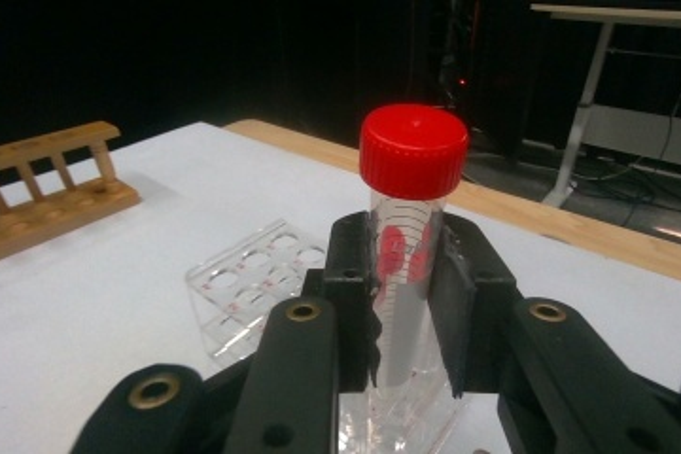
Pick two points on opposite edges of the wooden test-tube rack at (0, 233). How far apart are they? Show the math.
Actual size ≈ 8.9 cm
Edges: (21, 143), (50, 237)
Apparent size = √((50 − 21)² + (237 − 143)²) = 98 px
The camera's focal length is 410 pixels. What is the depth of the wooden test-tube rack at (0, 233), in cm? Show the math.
Distance = focal length × actual size ÷ apparent size = 410 × 8.9 ÷ 98 = 37.2 cm
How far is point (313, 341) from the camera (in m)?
0.06
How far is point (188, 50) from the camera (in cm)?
126.6
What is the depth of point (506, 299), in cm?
7.5
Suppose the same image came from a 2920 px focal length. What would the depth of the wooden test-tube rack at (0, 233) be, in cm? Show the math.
Distance = focal length × actual size ÷ apparent size = 2920 × 8.9 ÷ 98 = 265.2 cm
